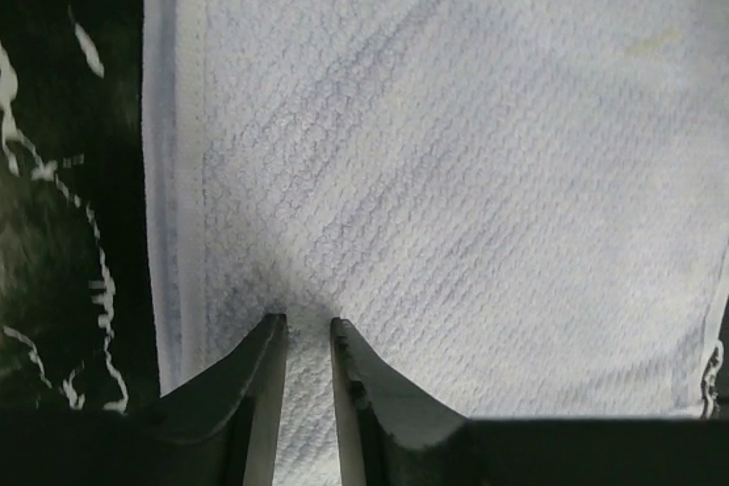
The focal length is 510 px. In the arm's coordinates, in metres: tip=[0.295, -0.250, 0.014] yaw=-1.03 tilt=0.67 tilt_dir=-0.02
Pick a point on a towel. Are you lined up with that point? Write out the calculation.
Towel: at (456, 150)
Where the gripper would land if lowered straight down: (301, 330)
Offset right in the picture ≈ 0.049 m
Offset up in the picture ≈ 0.052 m
Picture right, in the arm's axes = (cos(yaw), sin(yaw)) = (cos(-1.03), sin(-1.03)) = (0.515, -0.857)
Picture up, in the arm's axes = (-sin(yaw), cos(yaw)) = (0.857, 0.515)
Move = offset right · picture right + offset up · picture up = 0.049 · (0.515, -0.857) + 0.052 · (0.857, 0.515) = (0.070, -0.015) m
Target = tip + move = (0.295, -0.250) + (0.070, -0.015) = (0.365, -0.265) m
Distance to move = √(0.070² + (-0.015)²) = 0.072 m
Lined up (within 0.02 m)? 0.072 ≥ 0.02, so no
